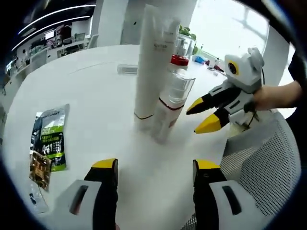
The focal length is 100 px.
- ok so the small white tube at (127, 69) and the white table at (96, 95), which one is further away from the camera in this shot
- the small white tube
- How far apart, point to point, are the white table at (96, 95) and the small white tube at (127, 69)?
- 16.8 centimeters
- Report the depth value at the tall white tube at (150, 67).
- 10.7 centimeters
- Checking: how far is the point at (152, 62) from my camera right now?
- 10.2 centimeters
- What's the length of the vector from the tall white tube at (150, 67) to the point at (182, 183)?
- 17.3 centimeters
